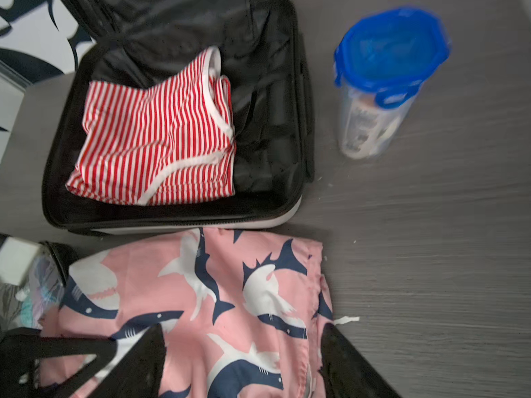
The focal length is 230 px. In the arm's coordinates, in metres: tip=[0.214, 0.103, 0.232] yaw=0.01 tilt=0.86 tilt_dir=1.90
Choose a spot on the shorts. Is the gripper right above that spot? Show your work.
Shorts: pixel (213, 279)
Going straight down, the gripper lands at: (297, 303)
Error right in the image ≈ -0.087 m
Error up in the image ≈ 0.025 m
Image right, in the arm's axes = (cos(yaw), sin(yaw)) = (cos(0.01), sin(0.01)) = (1.000, 0.010)
Image up, in the arm's axes = (-sin(yaw), cos(yaw)) = (-0.010, 1.000)
Move = error right × image right + error up × image up = -0.087 × (1.000, 0.010) + 0.025 × (-0.010, 1.000) = (-0.087, 0.024) m
Target = tip + move = (0.214, 0.103) + (-0.087, 0.024) = (0.127, 0.127) m
Length of the move = √((-0.087)² + 0.024²) = 0.090 m
Lined up (within 0.02 m)? 0.090 ≥ 0.02, so no
